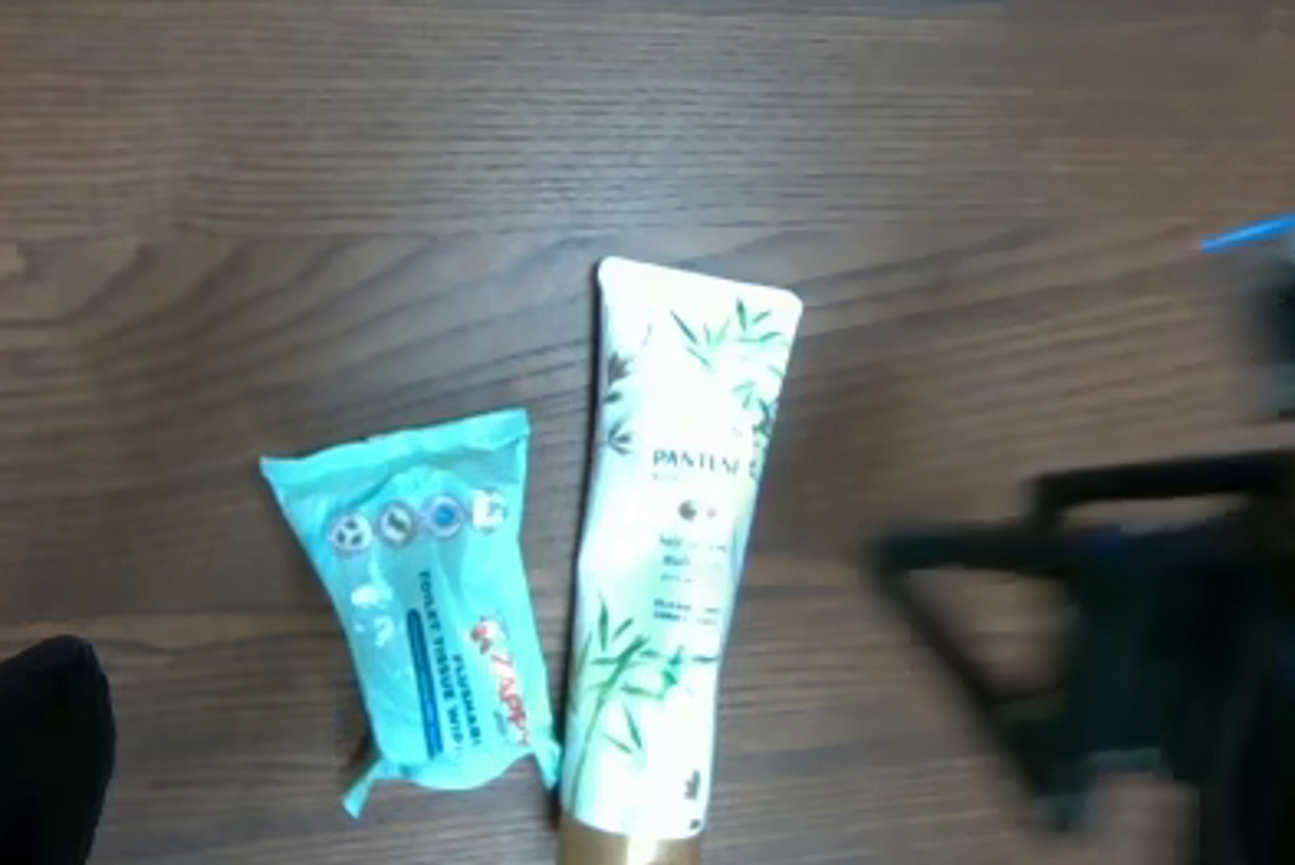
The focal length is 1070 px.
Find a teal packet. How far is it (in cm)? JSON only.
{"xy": [402, 501], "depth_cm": 34.8}
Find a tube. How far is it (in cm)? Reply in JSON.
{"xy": [695, 350], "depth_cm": 37.1}
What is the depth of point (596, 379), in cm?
38.6
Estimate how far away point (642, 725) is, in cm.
34.8
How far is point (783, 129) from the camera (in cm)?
40.4
